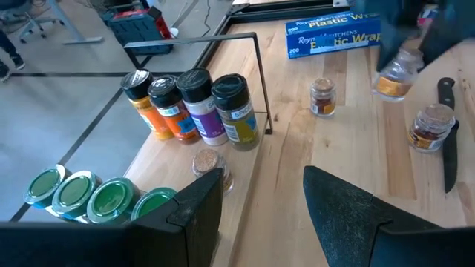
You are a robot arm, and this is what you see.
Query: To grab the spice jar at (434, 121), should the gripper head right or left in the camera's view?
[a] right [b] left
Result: [a]
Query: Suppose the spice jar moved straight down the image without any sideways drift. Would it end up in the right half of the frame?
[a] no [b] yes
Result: [b]
